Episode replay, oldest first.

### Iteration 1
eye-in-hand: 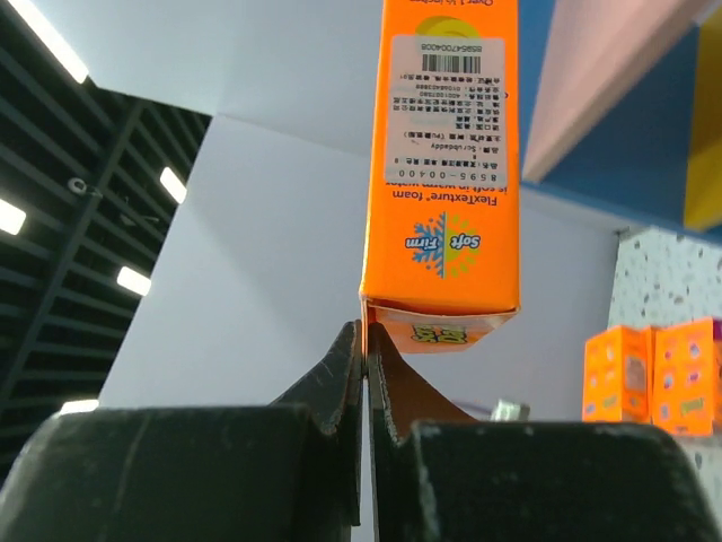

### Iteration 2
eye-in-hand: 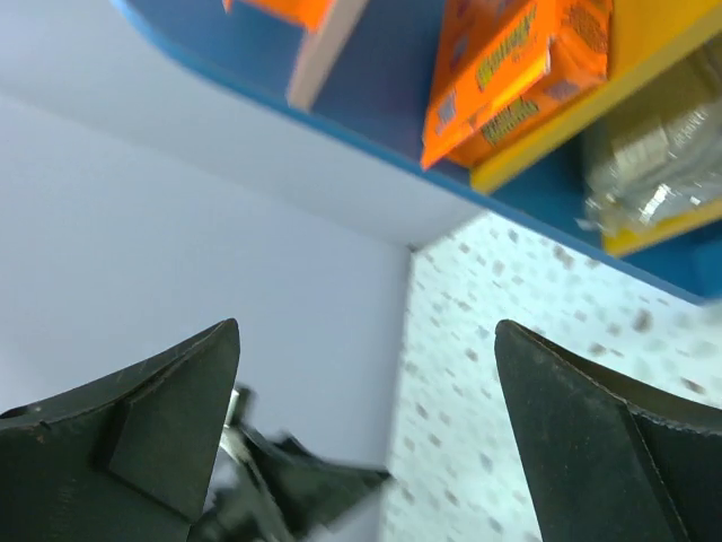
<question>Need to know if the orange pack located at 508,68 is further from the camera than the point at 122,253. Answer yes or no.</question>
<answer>No.</answer>
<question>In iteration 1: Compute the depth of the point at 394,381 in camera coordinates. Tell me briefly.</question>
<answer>Approximately 3.7 inches.</answer>
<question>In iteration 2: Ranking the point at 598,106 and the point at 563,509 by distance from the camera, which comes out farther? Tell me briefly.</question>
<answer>I think the point at 598,106.</answer>
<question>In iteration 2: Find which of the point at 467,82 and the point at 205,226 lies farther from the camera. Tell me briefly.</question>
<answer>Looks like the point at 205,226.</answer>
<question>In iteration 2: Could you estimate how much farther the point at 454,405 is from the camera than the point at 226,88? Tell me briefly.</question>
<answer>17.3 inches behind.</answer>
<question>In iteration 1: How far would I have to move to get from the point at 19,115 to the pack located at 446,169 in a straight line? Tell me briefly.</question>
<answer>Looks like 87.4 inches.</answer>
